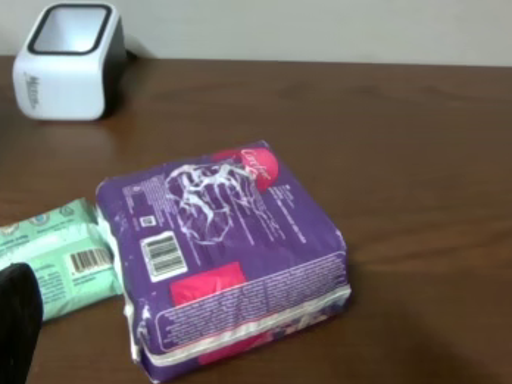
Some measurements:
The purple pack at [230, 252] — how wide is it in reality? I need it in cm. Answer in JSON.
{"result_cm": 11.2}
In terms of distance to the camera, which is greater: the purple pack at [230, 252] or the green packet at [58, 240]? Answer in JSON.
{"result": "green packet"}
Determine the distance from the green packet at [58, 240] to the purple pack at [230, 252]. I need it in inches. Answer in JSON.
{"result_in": 4.6}
